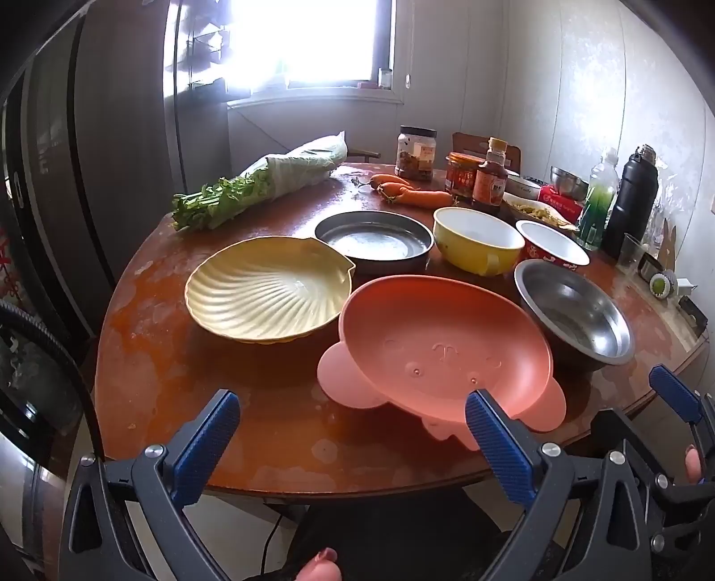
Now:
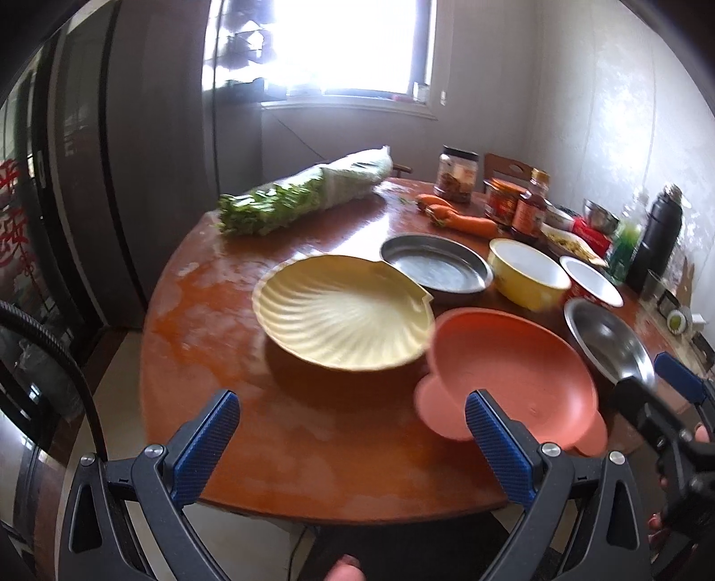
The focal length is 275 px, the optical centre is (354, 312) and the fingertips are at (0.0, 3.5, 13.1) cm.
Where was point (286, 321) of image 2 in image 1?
[215, 303]
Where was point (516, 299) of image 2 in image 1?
[462, 264]
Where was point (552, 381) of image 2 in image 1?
[497, 347]
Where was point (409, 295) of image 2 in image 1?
[338, 268]
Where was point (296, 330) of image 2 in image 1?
[223, 310]
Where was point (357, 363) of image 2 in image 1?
[274, 335]
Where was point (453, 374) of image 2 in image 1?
[373, 342]
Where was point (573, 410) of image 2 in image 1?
[523, 378]
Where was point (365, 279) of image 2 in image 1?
[296, 258]
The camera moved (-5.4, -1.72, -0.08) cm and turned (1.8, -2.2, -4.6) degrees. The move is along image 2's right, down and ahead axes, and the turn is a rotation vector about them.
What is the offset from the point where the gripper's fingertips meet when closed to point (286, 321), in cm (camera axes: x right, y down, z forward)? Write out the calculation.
In image 1: (215, 303)
Lens distortion: too large to triangulate
Estimated depth ~ 22.2 cm
Right of the camera = (x - centre x) * depth / focal length = (286 - 354) * 22.2 / 275 = -5.5 cm
Down from the camera = (y - centre y) * depth / focal length = (321 - 312) * 22.2 / 275 = 0.7 cm
Offset = (right, down, depth) - fingertips = (-5.5, 0.7, 22.2) - (0.0, 3.5, 13.1) = (-5.5, -2.8, 9.1) cm
Is that point where the fingertips would close? no
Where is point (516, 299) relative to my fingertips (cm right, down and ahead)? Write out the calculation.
In image 1: (462, 264)
Lens distortion: too large to triangulate
Estimated depth ~ 27.2 cm
Right of the camera ~ 18.2 cm
Down from the camera ~ -1.5 cm
Offset = (right, down, depth) - fingertips = (18.2, -1.5, 27.2) - (0.0, 3.5, 13.1) = (18.2, -5.0, 14.1) cm
Is that point where the fingertips would close? no
